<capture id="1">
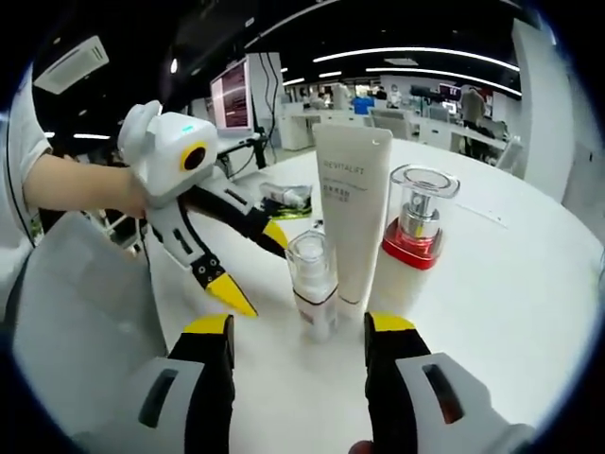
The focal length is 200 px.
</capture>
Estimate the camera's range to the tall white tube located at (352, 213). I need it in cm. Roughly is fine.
about 14 cm
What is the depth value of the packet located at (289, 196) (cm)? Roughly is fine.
about 41 cm
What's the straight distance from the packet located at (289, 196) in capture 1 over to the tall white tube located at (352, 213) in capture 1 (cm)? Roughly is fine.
about 29 cm
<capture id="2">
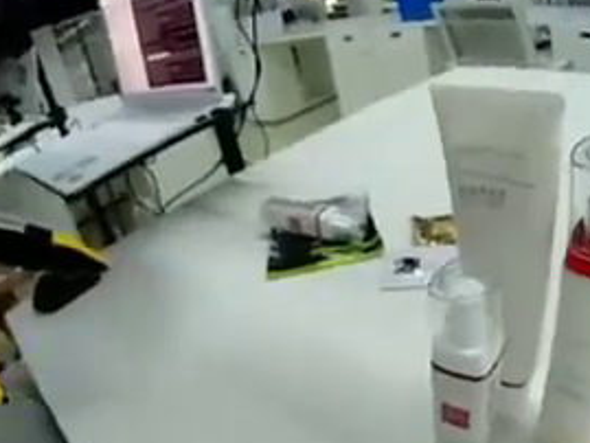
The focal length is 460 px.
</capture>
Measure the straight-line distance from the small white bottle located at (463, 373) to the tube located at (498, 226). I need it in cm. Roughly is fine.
about 7 cm
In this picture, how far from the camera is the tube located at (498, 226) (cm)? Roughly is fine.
about 19 cm
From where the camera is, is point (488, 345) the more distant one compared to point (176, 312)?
no
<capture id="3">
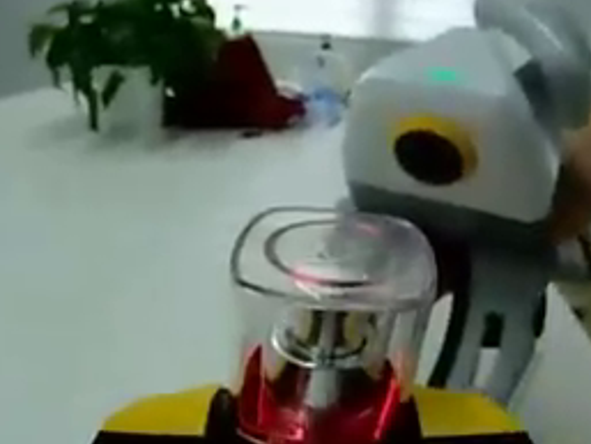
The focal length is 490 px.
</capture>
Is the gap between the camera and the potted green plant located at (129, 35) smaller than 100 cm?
yes
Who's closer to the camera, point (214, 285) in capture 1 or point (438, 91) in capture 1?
point (214, 285) in capture 1
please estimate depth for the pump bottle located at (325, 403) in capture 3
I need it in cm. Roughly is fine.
about 9 cm
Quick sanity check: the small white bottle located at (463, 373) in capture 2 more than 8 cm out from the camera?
yes
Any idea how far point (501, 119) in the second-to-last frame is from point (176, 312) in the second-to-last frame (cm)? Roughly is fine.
about 35 cm
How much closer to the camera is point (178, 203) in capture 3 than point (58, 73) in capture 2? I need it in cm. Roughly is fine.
403 cm
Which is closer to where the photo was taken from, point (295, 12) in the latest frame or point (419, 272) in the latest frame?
point (419, 272) in the latest frame
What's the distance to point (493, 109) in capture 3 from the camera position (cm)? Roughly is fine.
about 13 cm
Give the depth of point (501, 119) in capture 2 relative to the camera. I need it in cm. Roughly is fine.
about 17 cm
